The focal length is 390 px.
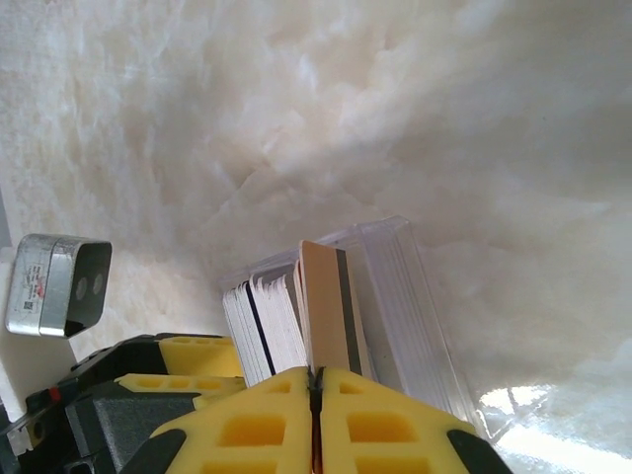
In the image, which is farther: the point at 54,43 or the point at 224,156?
the point at 54,43

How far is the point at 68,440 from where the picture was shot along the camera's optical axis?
0.529ft

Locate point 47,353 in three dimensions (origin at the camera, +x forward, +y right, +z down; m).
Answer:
(0.177, -0.124, 0.052)

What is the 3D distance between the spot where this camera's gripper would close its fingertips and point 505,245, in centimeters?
8.8

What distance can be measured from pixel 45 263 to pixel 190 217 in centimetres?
11.4

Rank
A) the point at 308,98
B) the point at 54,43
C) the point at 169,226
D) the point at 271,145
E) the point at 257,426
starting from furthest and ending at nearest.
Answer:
the point at 54,43, the point at 169,226, the point at 271,145, the point at 308,98, the point at 257,426

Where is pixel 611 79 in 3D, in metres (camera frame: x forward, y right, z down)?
(0.112, 0.086, -0.047)

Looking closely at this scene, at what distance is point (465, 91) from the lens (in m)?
0.138

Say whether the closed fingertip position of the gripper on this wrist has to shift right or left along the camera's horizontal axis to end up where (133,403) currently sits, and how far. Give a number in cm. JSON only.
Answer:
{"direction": "left", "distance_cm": 6.8}

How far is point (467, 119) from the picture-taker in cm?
14.0

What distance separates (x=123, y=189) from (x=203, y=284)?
0.126 metres

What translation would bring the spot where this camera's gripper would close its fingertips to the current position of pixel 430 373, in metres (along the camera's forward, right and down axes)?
(0.054, 0.043, 0.015)

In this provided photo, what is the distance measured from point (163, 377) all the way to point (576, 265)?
0.162 meters

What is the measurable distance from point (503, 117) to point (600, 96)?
2.7 centimetres

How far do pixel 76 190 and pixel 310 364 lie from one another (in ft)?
1.325

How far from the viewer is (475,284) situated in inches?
5.81

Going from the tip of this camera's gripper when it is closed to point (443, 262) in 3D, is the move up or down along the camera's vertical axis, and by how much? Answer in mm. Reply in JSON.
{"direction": "up", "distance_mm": 27}

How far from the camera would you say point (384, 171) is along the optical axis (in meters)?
0.165

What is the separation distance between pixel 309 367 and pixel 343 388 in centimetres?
1.0

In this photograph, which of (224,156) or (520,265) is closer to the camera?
(520,265)

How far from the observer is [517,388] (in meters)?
0.144

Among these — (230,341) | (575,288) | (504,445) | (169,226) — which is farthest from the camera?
(169,226)

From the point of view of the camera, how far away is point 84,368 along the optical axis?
7.10 inches

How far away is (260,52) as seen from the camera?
0.200 metres

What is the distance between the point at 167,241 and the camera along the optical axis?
11.57 inches

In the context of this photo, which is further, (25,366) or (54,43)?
(54,43)

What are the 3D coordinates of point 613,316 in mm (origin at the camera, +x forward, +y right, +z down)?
(121, 94, 24)
